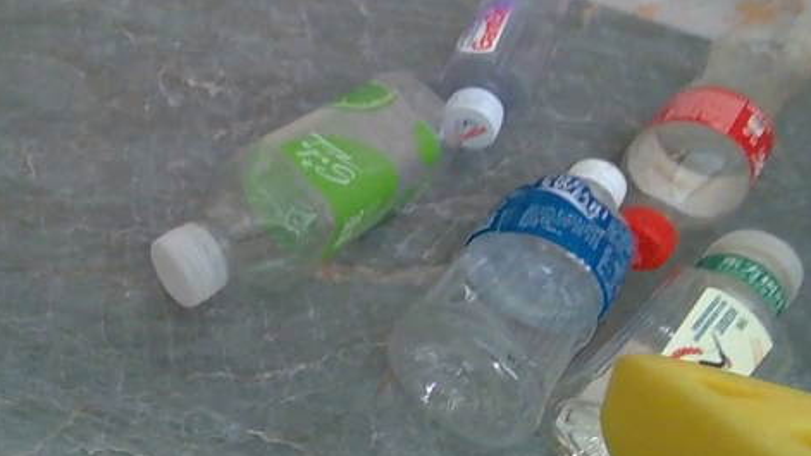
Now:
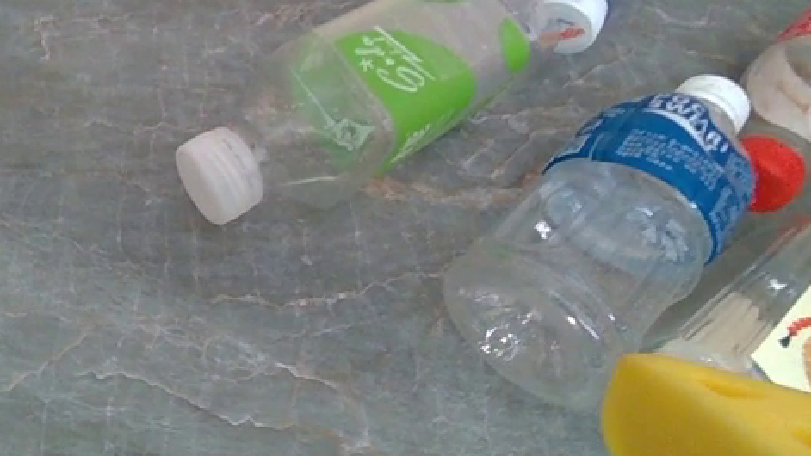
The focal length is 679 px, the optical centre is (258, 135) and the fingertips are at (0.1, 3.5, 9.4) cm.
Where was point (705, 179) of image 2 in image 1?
[589, 240]
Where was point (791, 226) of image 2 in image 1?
[667, 277]
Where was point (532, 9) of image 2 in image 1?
[441, 113]
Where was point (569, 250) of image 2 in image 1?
[486, 306]
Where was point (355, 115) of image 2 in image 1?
[300, 205]
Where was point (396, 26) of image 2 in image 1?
[329, 132]
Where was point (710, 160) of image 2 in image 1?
[592, 225]
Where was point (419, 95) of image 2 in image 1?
[351, 186]
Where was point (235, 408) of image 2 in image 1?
out of view
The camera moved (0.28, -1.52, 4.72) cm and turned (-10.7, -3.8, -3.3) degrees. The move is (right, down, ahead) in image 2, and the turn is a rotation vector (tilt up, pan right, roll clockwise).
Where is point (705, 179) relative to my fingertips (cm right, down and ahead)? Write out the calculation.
Same point in image 1: (589, 240)
Lens distortion: small
Without the rotation = (589, 240) rotated by (10.7, 3.8, 3.3) degrees = (638, 134)
Shift in x = 638 - 705 = -67 px
Pixels from centre = 638 - 258 = 380 px
Depth = (focal length × move right - pixels from centre × move ahead) / shift = (679 × 0.28 - 380 × 4.72) / (-67) = (190.12 - 1793.6) / (-67) = -1603.48 / (-67) = 23.9 cm
Right of the camera ≈ 15.9 cm
Down from the camera ≈ 1.6 cm
From the fingertips = (right, down, depth) - fingertips = (15.9, 1.6, 23.9) - (0.1, 3.5, 9.4) = (15.8, -1.9, 14.5) cm
Between the fingers? no
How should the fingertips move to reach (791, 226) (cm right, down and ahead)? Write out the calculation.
Same point in image 1: (667, 277)
Lens distortion: small
Without the rotation = (667, 277) rotated by (10.7, 3.8, 3.3) degrees = (714, 176)
Shift in x = 714 - 791 = -77 px
Pixels from centre = 714 - 258 = 456 px
Depth = (focal length × move right - pixels from centre × move ahead) / shift = (679 × 0.28 - 456 × 4.72) / (-77) = (190.12 - 2152.32) / (-77) = -1962.2 / (-77) = 25.5 cm
Right of the camera ≈ 20.3 cm
Down from the camera ≈ 3.4 cm
From the fingertips = (right, down, depth) - fingertips = (20.3, 3.4, 25.5) - (0.1, 3.5, 9.4) = (20.2, -0.1, 16.1) cm
Between the fingers? no
